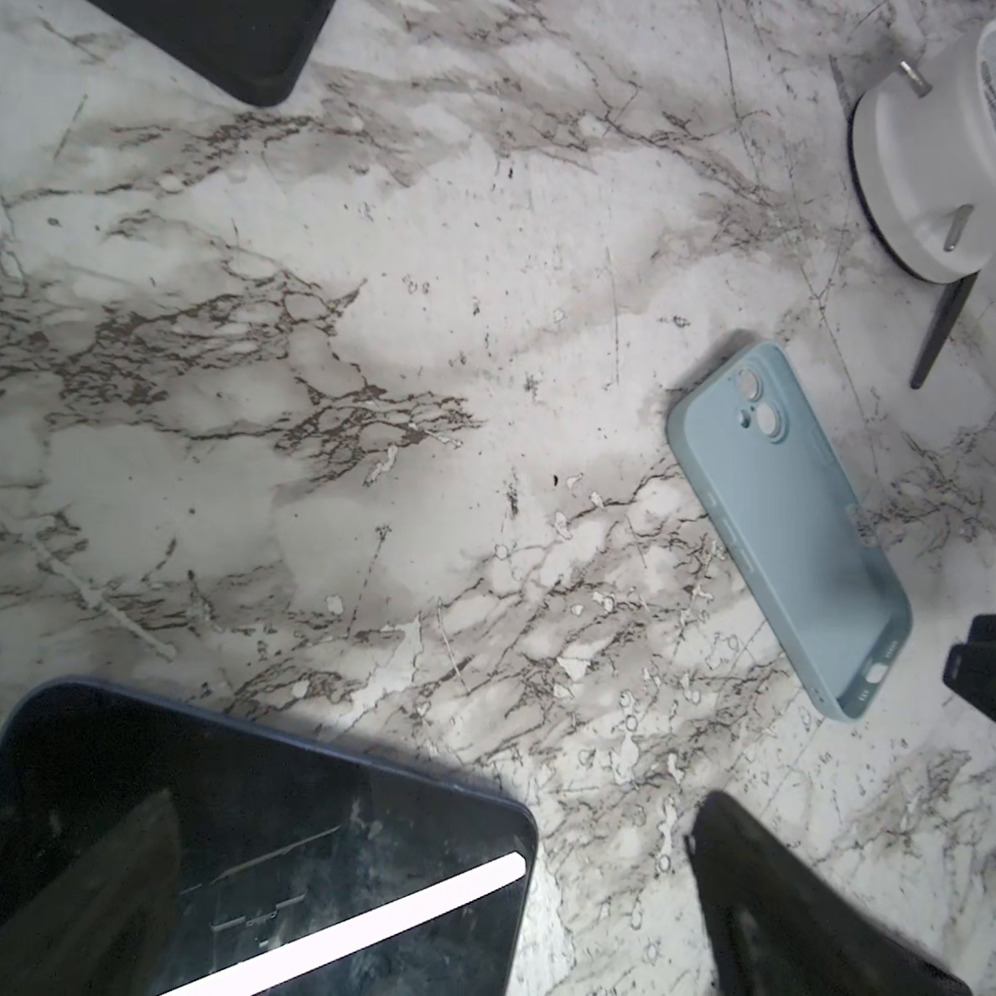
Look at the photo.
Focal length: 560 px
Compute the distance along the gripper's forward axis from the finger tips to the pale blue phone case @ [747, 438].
roughly 17.0cm
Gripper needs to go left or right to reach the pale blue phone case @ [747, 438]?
right
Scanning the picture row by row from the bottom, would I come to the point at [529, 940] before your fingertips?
yes
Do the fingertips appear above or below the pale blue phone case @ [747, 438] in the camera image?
below
